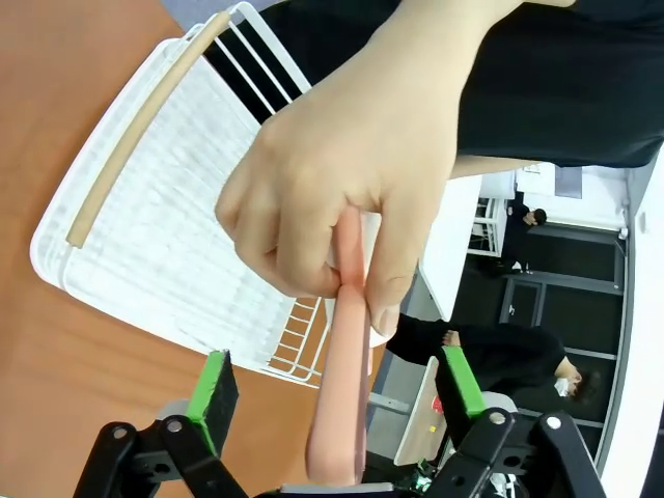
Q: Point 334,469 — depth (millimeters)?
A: 92 millimeters
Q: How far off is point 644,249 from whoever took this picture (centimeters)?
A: 347.7 centimeters
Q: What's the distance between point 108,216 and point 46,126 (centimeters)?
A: 12.1 centimeters
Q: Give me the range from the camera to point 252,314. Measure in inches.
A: 22.5 inches
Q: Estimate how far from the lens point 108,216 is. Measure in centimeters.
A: 35.4 centimeters
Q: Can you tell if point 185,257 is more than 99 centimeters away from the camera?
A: Nope
